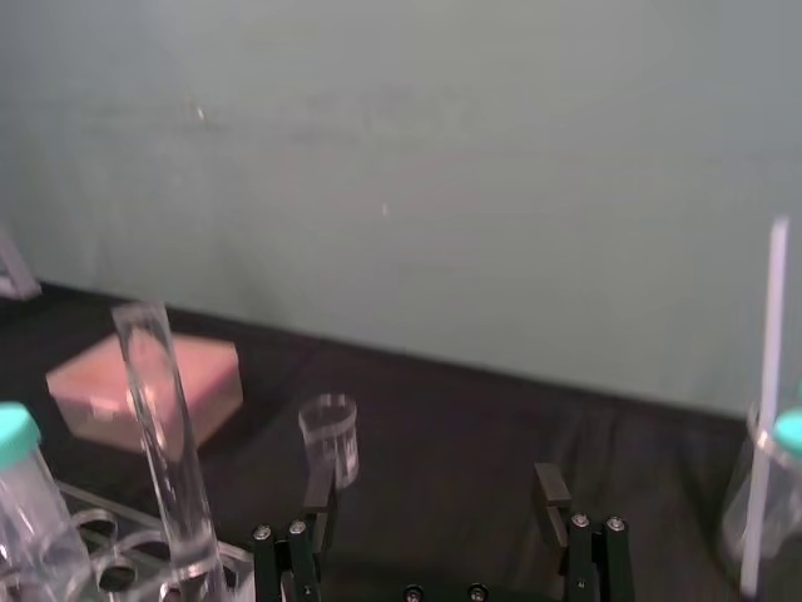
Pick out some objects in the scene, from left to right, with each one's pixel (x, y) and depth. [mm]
pink plastic box: [90, 391], 360 mm
clear glass test tube: [143, 330], 177 mm
small clear plastic cup: [327, 423], 348 mm
white stirring rod: [749, 568], 271 mm

